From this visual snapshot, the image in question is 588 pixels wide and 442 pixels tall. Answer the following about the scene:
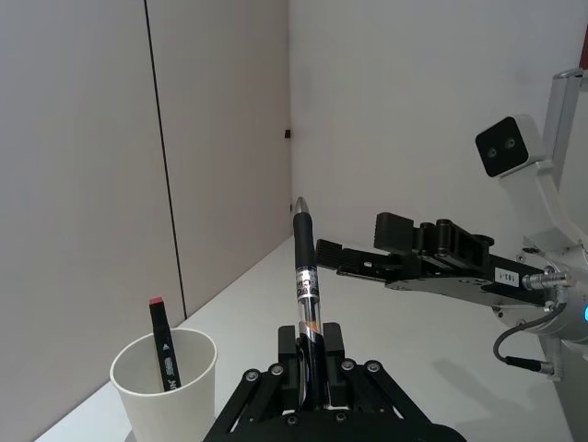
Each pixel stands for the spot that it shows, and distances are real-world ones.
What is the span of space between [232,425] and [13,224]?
12.20 inches

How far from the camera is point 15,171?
12.82 inches

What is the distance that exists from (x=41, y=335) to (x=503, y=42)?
80.1 centimetres

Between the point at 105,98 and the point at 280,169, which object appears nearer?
the point at 105,98

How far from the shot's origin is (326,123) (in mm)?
796

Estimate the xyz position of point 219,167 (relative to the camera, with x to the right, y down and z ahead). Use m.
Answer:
(-0.126, -0.091, 0.617)

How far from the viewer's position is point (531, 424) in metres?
0.386

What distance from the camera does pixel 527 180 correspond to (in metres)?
0.291

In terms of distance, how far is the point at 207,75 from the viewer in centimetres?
55.9

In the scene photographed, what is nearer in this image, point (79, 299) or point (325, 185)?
point (79, 299)

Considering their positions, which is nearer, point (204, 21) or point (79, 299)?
point (79, 299)

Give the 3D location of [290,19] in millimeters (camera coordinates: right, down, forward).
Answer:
(-7, -427, 761)

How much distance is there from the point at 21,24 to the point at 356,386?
0.399m

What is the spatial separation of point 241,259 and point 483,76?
0.568 metres

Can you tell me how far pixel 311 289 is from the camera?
7.39 inches

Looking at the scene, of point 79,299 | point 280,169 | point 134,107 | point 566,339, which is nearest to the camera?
point 566,339

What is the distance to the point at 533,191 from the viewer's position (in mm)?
290

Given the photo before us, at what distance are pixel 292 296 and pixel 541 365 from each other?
41.6 cm

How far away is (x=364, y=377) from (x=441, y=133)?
0.665m

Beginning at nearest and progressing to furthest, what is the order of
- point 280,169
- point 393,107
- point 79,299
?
point 79,299
point 393,107
point 280,169

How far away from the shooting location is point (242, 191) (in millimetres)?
689

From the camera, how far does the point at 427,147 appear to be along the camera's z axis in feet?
2.401

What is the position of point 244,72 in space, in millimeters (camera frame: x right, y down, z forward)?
(-89, -267, 649)
